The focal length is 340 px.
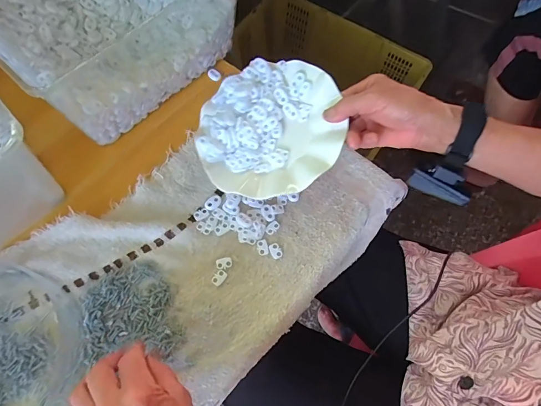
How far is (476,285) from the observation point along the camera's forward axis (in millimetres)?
460

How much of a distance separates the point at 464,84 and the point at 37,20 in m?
1.10

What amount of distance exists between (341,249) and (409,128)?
15.9 centimetres

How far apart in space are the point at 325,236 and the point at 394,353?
23.2 centimetres

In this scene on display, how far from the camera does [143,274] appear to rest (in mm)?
399

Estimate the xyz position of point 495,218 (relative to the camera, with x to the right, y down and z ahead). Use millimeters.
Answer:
(630, 44, 964)

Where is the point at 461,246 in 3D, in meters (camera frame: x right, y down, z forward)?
(0.517, 0.118, 0.933)

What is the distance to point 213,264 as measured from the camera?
16.09 inches

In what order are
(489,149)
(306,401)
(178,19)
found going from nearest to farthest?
(489,149) → (306,401) → (178,19)

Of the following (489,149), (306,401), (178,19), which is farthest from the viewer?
(178,19)

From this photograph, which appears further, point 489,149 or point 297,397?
point 297,397

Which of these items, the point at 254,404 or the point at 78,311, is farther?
the point at 254,404

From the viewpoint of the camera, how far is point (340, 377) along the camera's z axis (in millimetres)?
443

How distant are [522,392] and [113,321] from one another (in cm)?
38.9

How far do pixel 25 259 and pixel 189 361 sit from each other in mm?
229

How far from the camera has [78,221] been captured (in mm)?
410

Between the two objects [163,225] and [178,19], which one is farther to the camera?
[178,19]

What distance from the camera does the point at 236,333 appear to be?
37.9 centimetres

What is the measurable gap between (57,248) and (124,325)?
0.13 metres

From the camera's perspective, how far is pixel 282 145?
16.88 inches

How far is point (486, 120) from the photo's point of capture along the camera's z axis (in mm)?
370

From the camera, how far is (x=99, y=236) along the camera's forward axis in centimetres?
41.5

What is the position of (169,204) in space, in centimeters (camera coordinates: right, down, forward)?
(-12.8, 0.2, 43.6)
